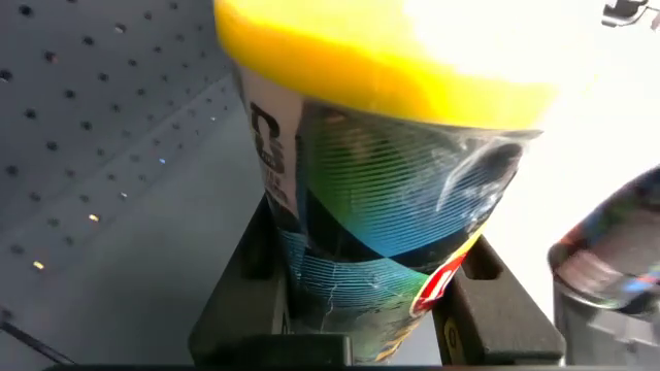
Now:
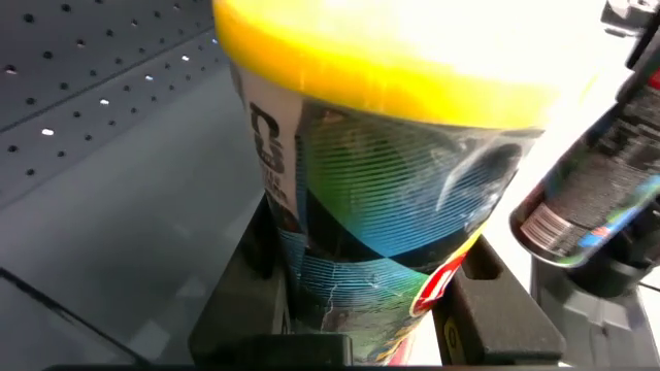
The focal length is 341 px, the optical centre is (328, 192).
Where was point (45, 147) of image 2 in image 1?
[82, 214]
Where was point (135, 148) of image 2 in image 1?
[167, 203]
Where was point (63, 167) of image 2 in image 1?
[99, 230]
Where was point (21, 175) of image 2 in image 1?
[61, 247]
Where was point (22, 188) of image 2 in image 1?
[62, 259]
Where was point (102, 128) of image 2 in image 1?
[133, 184]
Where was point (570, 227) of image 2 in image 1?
[616, 272]
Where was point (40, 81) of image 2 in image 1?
[77, 151]
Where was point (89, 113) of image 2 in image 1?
[121, 173]
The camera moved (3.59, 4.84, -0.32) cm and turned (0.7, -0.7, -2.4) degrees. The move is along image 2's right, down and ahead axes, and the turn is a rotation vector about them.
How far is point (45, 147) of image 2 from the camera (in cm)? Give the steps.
In image 1: (82, 214)
Lens distortion: small
With the camera's turn undone = (82, 214) rotated by (-0.7, 0.7, 2.4) degrees = (87, 208)
Parallax in y = 208 - 147 = 61 px
Pixels from centre = 208 - 192 = 16 px
Depth = (focal length * move down - pixels from centre * move ahead) / parallax = (341 * 4.84 - 16 * (-0.32)) / 61 = (1650.44 - (-5.12)) / 61 = 1655.56 / 61 = 27.1 cm
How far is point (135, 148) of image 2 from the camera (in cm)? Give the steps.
In image 1: (167, 203)
Lens distortion: small
With the camera's turn undone = (167, 203) rotated by (-0.7, 0.7, 2.4) degrees = (172, 200)
Parallax in y = 200 - 148 = 52 px
Pixels from centre = 200 - 192 = 8 px
Depth = (focal length * move down - pixels from centre * move ahead) / parallax = (341 * 4.84 - 8 * (-0.32)) / 52 = (1650.44 - (-2.56)) / 52 = 1653 / 52 = 31.8 cm
